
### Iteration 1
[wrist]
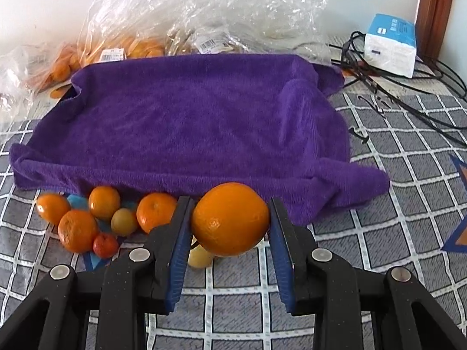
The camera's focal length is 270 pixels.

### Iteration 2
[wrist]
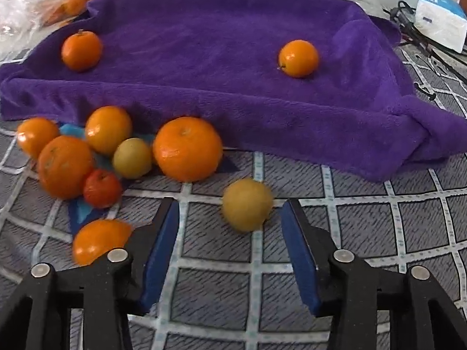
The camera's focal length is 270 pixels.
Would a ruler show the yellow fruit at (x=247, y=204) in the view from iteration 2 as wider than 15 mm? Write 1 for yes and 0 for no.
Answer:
1
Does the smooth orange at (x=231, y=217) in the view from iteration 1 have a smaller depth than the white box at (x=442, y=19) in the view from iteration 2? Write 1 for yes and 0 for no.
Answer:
1
